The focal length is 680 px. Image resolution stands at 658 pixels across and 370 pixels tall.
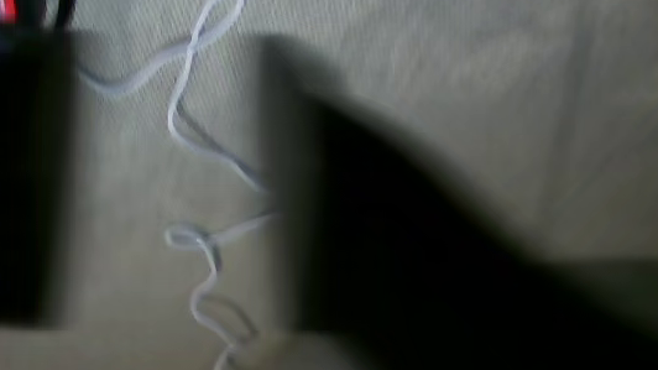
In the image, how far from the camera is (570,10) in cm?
55.9

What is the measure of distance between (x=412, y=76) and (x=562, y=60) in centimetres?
11.8

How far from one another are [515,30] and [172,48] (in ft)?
0.858

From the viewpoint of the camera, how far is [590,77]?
61.7 centimetres

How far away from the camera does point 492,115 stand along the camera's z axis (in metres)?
0.627

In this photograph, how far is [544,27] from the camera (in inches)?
22.27

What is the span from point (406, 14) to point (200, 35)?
153 millimetres

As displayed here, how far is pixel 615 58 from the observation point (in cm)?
60.6

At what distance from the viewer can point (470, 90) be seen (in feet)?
1.966

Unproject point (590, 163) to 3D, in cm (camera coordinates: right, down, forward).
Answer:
(23.0, -2.1, 70.1)

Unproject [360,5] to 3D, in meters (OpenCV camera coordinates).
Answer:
(0.021, -0.132, 0.513)

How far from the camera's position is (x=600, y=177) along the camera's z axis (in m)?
0.717

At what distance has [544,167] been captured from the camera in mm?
692

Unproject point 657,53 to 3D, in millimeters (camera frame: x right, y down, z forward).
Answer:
(251, -106, 611)

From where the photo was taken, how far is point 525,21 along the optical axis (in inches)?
21.94
